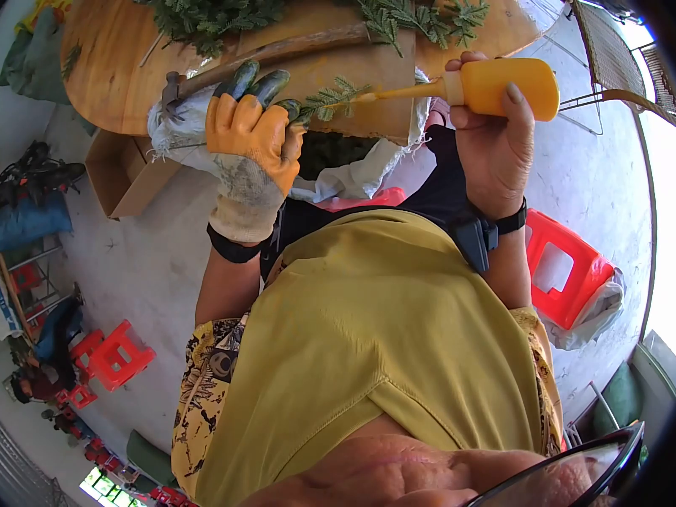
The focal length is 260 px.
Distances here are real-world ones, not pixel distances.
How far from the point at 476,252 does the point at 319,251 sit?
0.188 meters

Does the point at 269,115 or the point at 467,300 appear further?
the point at 467,300

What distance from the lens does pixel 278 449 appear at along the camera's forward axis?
149 mm

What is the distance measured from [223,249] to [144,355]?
206.9 centimetres

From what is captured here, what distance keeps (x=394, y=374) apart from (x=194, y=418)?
0.181m

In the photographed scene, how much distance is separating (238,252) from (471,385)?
26.3 cm

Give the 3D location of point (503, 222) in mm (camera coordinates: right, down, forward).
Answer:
(167, -30, 222)

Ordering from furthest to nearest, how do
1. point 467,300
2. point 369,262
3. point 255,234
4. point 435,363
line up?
point 369,262 > point 255,234 > point 467,300 > point 435,363

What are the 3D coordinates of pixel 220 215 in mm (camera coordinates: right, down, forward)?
(-124, -40, 254)

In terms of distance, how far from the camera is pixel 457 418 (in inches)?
5.88

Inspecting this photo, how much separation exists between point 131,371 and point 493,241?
2358 mm

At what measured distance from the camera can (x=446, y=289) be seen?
0.243 meters

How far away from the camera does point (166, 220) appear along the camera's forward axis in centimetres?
123.0

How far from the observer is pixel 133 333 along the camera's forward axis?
1516 millimetres

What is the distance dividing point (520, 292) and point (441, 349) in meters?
0.156

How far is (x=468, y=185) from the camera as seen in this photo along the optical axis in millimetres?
238

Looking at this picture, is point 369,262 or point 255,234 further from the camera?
point 369,262

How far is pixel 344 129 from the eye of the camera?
10.67 inches

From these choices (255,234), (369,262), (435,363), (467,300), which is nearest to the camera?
(435,363)

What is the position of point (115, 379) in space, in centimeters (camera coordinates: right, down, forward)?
(-155.5, 94.5, 118.6)

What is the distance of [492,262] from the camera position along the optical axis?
0.244m

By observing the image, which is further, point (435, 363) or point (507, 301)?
point (507, 301)

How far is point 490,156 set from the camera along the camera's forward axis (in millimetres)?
193
